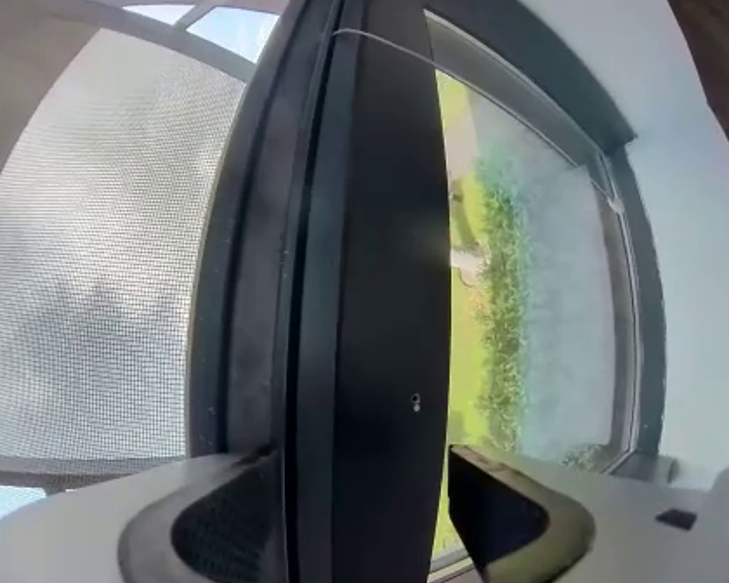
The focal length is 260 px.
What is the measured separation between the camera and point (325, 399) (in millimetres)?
84

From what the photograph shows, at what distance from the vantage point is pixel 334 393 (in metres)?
0.08

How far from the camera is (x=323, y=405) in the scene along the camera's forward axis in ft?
0.27

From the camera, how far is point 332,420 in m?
0.08
